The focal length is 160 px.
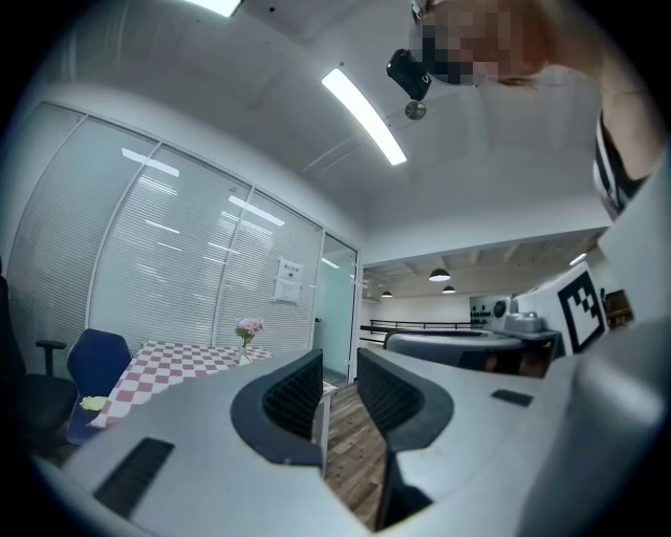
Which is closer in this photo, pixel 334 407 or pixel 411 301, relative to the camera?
pixel 334 407

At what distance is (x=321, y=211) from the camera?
2298 mm

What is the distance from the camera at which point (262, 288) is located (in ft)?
4.956

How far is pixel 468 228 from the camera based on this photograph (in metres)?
1.919

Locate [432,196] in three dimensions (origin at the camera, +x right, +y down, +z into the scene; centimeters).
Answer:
(167.3, -127.9, 242.1)

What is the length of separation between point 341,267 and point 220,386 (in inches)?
100.88

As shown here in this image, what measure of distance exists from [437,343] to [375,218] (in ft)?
10.697

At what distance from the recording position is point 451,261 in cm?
497.8

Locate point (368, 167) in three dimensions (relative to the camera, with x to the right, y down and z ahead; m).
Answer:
(0.539, -1.796, 2.492)

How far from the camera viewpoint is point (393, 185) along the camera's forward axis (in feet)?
9.174

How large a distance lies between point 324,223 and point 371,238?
1.103m

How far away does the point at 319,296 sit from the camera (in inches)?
81.60

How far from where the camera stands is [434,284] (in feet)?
17.053

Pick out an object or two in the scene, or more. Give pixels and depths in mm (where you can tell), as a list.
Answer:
- checked table (168, 363)
- flowers (249, 327): 859 mm

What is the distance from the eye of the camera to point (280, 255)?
171.9cm

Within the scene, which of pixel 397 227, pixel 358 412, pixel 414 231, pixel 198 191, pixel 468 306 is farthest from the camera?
pixel 468 306

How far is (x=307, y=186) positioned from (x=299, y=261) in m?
1.156

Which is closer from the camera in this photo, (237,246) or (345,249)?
(237,246)
